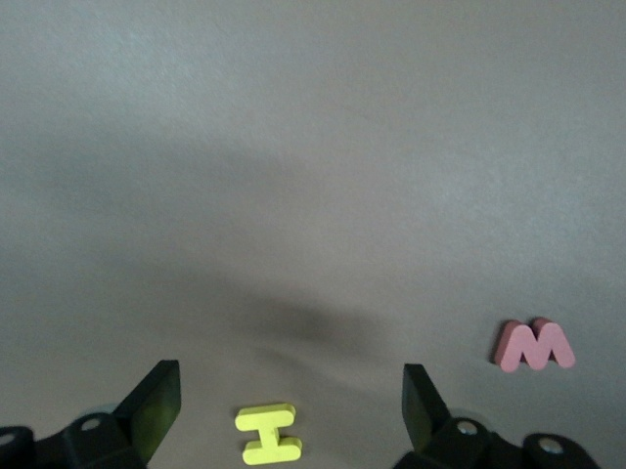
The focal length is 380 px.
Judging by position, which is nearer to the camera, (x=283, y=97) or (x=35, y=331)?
(x=283, y=97)

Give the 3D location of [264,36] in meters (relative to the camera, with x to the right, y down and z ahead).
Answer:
(-0.025, -0.098, 0.182)

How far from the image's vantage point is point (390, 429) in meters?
0.205

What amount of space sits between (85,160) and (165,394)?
0.130 m

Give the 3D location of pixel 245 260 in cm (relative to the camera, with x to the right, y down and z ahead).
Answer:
(-3.7, 1.1, 19.7)

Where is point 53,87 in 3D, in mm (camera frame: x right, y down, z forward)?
(-134, -77, 191)

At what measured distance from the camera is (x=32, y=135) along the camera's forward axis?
0.195 metres

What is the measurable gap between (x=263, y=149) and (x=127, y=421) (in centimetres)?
12.9

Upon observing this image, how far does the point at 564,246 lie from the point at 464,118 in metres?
0.082

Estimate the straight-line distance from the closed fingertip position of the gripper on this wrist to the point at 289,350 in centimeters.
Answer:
3.8

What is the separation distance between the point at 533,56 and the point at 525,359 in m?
0.147

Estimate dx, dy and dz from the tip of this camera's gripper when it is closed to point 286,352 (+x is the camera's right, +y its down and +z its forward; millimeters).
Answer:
(-6, -2, 38)

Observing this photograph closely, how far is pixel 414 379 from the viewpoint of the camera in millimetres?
134

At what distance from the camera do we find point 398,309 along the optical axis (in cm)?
19.6

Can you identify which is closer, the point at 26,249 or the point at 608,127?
the point at 608,127

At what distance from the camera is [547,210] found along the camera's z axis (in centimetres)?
18.6

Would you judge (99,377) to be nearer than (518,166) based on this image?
No

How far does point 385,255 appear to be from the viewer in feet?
0.633

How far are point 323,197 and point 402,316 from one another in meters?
0.074

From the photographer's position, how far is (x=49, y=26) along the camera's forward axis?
18.8 centimetres

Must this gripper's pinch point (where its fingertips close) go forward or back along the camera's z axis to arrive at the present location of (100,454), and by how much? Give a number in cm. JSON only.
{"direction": "back", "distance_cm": 6.8}

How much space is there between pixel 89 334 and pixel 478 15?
0.257 m

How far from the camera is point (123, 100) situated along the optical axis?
0.190m

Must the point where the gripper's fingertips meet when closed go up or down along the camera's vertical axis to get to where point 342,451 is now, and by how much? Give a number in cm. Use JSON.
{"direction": "down", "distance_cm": 5.6}

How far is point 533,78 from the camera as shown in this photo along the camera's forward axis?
0.178m
